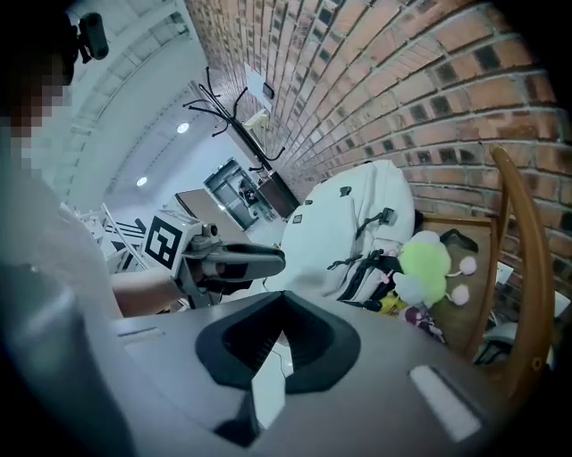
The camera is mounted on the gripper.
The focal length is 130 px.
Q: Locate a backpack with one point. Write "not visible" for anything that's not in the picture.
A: <343, 223>
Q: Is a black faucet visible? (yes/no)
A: no
